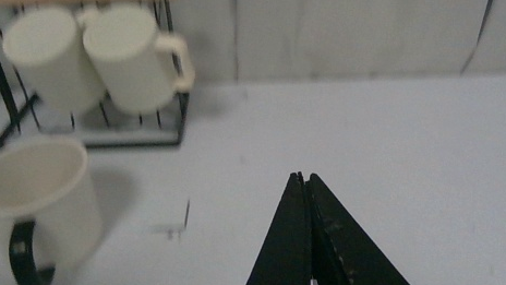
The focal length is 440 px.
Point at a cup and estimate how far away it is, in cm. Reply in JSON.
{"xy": [34, 192], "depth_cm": 40.7}
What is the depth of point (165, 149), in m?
0.509
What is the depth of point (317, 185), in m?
0.091
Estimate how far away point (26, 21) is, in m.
0.421
